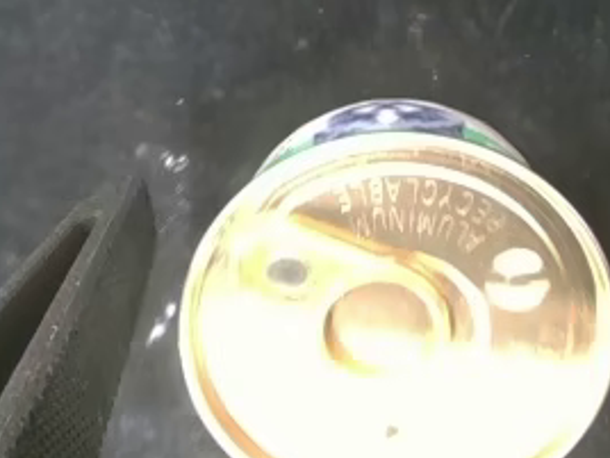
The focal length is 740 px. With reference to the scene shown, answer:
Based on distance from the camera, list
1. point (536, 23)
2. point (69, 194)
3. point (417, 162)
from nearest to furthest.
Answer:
point (417, 162) < point (536, 23) < point (69, 194)

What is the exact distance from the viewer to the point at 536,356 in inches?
4.04

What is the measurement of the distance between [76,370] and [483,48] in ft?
0.27

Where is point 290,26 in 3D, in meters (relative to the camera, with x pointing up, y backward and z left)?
(0.035, -0.128, 0.002)

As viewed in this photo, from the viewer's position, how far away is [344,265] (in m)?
0.10

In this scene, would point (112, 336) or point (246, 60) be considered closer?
point (112, 336)

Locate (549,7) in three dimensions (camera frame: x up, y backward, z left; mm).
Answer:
(37, -122, -41)

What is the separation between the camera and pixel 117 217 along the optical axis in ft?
0.37

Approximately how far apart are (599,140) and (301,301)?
6.6 cm

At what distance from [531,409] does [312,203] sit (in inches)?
1.78

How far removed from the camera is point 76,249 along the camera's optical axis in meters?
0.11

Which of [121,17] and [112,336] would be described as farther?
[121,17]

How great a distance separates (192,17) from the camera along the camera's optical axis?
0.425 ft

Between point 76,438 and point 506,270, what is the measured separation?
6.0cm

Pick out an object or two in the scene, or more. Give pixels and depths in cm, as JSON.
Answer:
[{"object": "can", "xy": [399, 338], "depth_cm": 10.4}]

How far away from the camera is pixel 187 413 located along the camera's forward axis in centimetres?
16.2

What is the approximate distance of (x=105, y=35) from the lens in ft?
0.43

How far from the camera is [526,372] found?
104 millimetres
